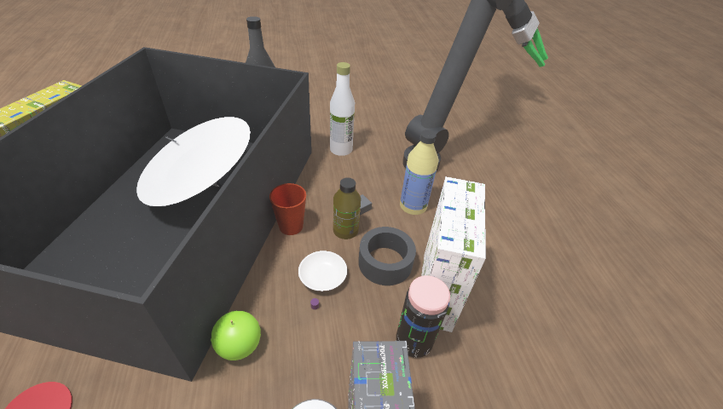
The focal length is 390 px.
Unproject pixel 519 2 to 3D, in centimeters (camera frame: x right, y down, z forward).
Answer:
(40.7, -52.1, 99.3)

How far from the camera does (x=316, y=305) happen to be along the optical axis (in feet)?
2.22

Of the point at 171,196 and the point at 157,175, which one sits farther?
the point at 157,175

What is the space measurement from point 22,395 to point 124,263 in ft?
0.79

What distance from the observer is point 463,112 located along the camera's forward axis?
1201 millimetres

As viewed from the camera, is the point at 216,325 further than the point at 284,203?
No

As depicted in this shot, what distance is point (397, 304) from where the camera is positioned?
0.70m

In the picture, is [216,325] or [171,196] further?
[171,196]

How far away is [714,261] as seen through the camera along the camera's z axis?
821mm

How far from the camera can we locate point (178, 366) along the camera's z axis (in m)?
0.55

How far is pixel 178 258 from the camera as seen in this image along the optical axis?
19.11 inches

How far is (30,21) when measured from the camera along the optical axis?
4.942 ft

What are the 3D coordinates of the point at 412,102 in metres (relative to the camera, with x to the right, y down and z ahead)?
(0.161, -0.324, 1.228)

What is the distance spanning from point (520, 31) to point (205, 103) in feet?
2.77

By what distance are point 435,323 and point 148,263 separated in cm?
54.1

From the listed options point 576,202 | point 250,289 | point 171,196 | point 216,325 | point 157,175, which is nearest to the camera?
point 216,325

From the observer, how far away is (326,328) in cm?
66.0

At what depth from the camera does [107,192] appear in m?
0.86

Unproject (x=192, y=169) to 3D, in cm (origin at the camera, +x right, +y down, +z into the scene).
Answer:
(-35.8, -7.5, 81.7)

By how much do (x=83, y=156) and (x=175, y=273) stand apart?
48.6cm

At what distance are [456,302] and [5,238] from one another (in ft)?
2.52

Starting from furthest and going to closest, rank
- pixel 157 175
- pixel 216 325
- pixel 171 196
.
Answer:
pixel 157 175 > pixel 171 196 > pixel 216 325

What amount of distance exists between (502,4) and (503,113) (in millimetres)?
490
